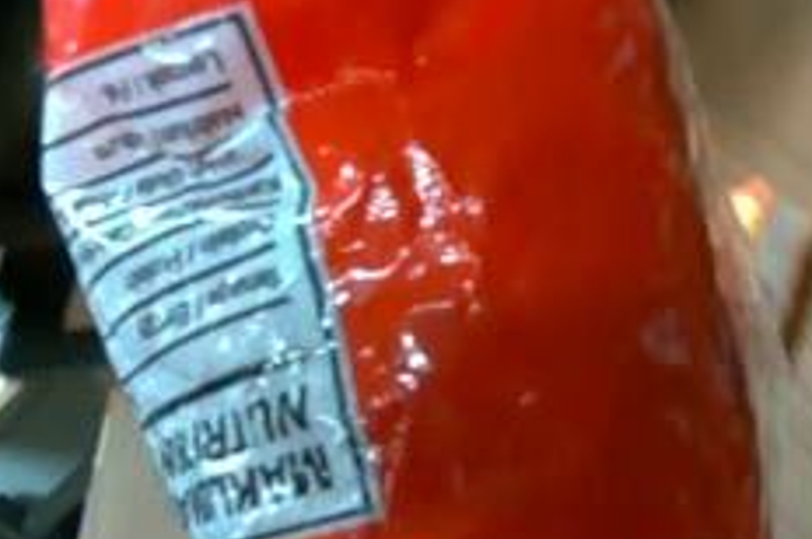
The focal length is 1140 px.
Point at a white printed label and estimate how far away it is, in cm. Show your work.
Pixel: (180, 183)
Opposite edges: (131, 45), (294, 536)
Span in the image = sqrt((294 - 131)**2 + (536 - 45)**2) = 517 px
Physical span ~ 2.8 cm
Depth = focal length * physical span / span in the image = 1140 * 2.8 / 517 = 6.2 cm
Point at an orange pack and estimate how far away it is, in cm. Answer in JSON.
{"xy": [372, 145], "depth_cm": 6.0}
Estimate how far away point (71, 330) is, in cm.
29.3
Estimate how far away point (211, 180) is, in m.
0.061
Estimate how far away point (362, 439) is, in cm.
5.9
